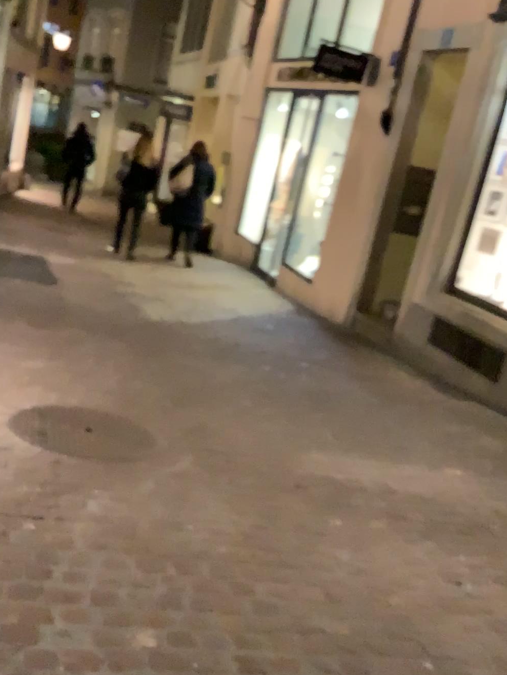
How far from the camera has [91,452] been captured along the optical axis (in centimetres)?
341

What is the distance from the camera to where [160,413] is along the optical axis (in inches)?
163

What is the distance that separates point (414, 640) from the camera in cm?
244

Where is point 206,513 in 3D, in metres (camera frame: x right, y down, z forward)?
(-0.18, 0.66, 3.06)

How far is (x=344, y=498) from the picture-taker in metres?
3.55

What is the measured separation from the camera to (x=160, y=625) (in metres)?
2.23

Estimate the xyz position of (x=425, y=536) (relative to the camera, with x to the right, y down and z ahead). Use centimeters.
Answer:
(69, 80, 330)

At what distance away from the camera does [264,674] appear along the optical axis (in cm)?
210

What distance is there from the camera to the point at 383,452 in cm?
431

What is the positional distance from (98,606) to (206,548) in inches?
22.7

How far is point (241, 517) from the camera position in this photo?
3092 mm

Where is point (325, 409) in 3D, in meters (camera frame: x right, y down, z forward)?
(0.43, 0.44, 4.91)

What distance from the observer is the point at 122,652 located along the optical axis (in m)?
2.07
